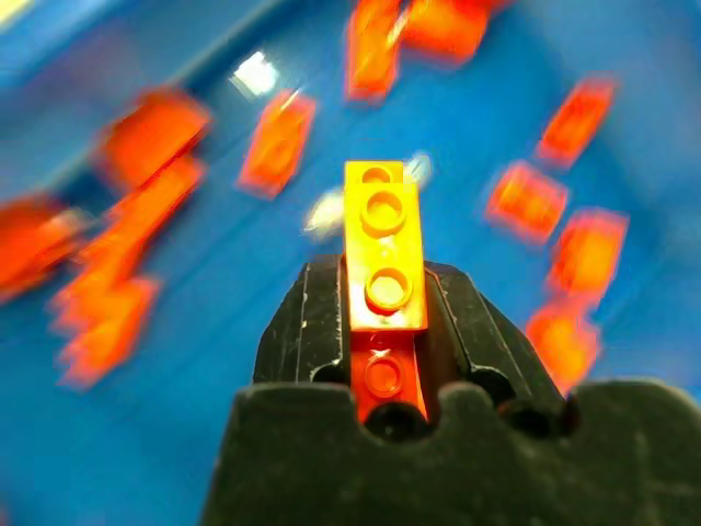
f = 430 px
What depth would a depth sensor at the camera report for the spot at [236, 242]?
179 millimeters
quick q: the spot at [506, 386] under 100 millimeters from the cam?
Yes
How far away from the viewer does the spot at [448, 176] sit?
199 millimeters
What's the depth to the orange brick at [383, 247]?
98 millimeters
